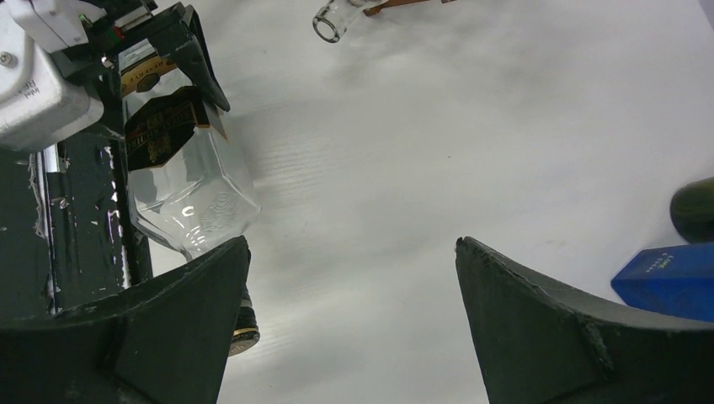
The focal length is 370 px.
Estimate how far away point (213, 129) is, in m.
0.244
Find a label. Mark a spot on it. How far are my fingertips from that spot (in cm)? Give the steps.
Where the fingertips would meet: at (351, 244), depth ≈ 15.0 cm
Label: at (159, 128), depth ≈ 24.1 cm
Forward = object depth - fingertip depth = 24.1 - 15.0 = 9.1 cm
Right of the fingertips ≈ -12.8 cm
Down from the fingertips ≈ -6.7 cm
Total distance = sqrt(forward^2 + right^2 + down^2) = sqrt(9.1^2 + (-12.8)^2 + (-6.7)^2) = 17.1 cm
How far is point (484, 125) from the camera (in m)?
0.400
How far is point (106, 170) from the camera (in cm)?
34.9
